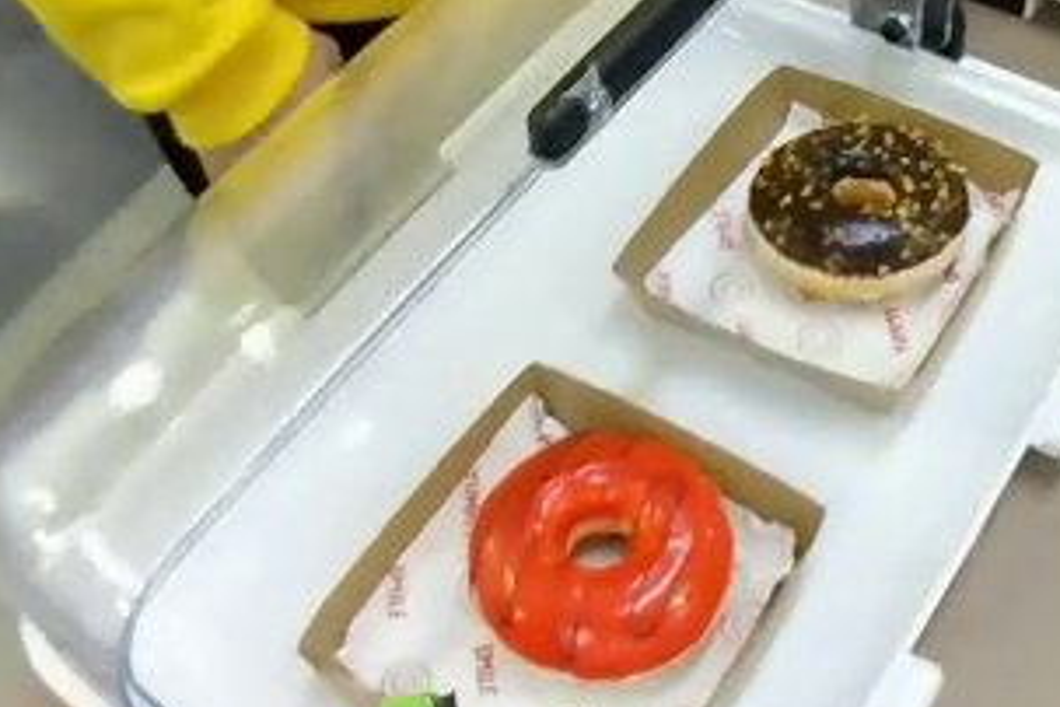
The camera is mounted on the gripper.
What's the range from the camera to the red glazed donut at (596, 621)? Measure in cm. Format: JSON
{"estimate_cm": 40.7}
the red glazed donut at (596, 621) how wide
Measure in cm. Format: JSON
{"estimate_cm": 8.7}
